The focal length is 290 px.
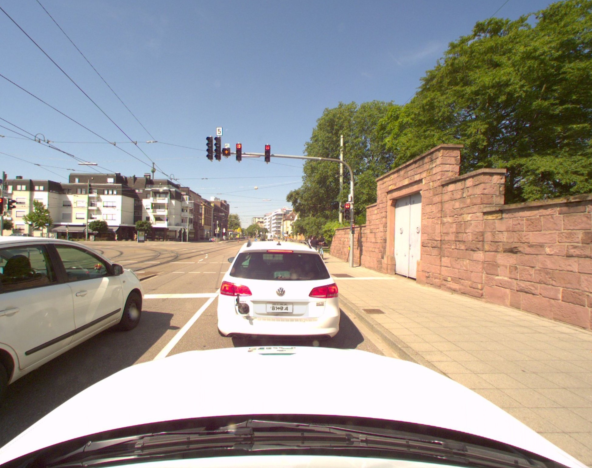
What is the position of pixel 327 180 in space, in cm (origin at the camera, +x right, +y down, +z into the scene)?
(255, -453, 2554)

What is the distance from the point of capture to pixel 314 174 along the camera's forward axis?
23513mm

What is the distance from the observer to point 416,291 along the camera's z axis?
26.0ft

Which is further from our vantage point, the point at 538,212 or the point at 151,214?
the point at 151,214

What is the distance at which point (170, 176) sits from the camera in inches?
755

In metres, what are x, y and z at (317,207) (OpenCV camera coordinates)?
(2.01, -2.64, 29.48)

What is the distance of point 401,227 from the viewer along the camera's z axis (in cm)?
1134

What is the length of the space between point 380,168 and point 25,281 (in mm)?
23238

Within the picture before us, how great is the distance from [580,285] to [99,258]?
7.05m

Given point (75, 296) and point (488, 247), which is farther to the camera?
point (488, 247)

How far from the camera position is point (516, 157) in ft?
42.3

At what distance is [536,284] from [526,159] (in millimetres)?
9237

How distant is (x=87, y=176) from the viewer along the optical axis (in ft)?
209

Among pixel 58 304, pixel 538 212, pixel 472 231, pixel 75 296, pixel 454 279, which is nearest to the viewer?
pixel 58 304

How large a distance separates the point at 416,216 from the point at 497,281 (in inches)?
163

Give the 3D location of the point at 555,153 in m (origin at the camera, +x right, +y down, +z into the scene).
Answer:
(10.30, -3.18, 12.91)

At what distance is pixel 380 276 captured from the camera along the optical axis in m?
11.2

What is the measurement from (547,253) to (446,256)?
9.03ft

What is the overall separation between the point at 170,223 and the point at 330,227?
187ft

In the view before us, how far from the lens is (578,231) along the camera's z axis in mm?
4892

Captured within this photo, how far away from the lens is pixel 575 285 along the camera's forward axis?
4.92 m

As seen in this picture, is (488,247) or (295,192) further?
(295,192)

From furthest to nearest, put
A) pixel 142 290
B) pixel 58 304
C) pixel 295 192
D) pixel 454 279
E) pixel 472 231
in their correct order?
pixel 295 192 > pixel 454 279 > pixel 472 231 > pixel 142 290 > pixel 58 304
